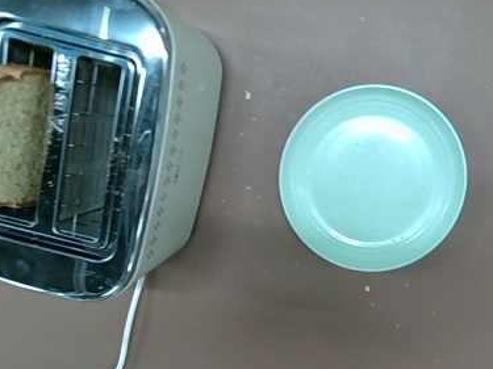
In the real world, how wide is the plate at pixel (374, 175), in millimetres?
About 198 millimetres.

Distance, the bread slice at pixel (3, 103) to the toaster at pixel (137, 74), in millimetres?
About 95 millimetres, straight-line.

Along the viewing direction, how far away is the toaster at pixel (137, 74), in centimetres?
I'd say 37.4 centimetres.

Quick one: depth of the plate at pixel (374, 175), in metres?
Approximately 0.557 metres.

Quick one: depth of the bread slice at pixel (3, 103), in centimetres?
Estimated at 35.8 centimetres.

